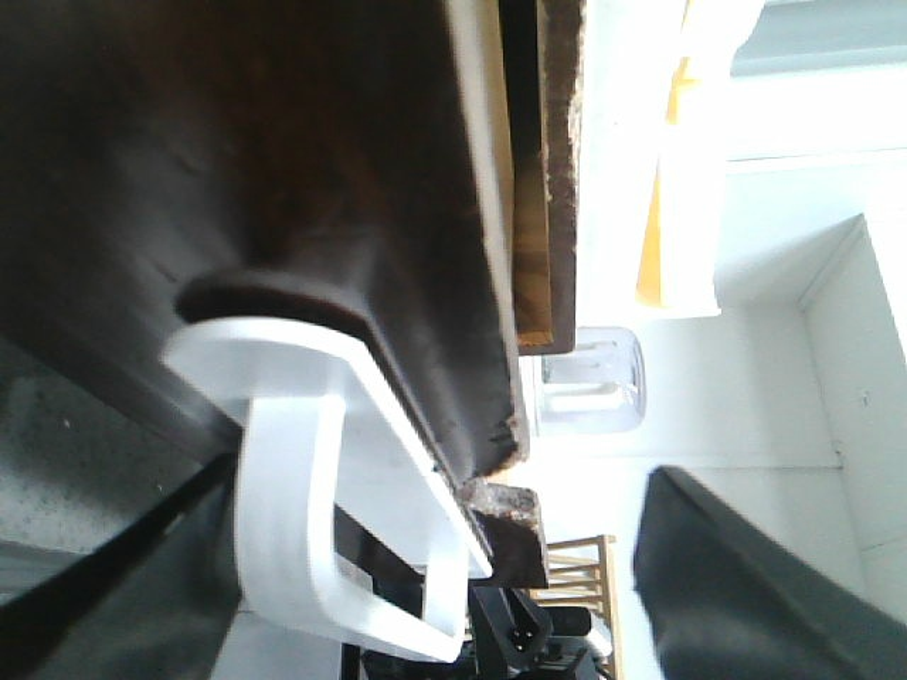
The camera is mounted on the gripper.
Input: Tell me the sideways distance I'd have to cover to line up with the white handle located at 285,539.
A. left by 0.025 m B. right by 0.025 m
Output: A
